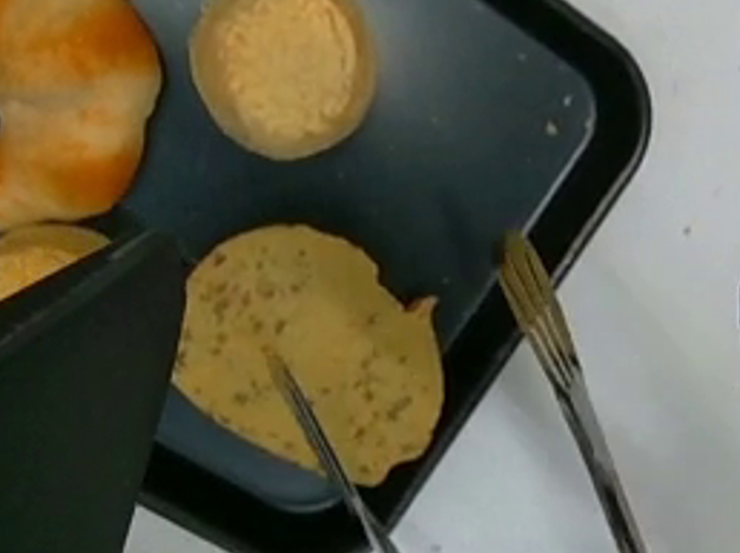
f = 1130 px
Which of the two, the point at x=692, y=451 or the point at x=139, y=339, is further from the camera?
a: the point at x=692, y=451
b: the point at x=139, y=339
a: the point at x=692, y=451
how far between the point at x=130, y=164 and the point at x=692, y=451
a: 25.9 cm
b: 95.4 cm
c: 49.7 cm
a: 25.9 cm
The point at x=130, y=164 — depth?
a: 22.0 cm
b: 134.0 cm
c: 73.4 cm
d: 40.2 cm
d: 40.2 cm
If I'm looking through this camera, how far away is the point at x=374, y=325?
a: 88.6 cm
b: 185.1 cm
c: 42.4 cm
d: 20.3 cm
c: 42.4 cm
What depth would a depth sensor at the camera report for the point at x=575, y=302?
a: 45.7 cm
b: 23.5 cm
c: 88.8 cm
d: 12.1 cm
a: 45.7 cm
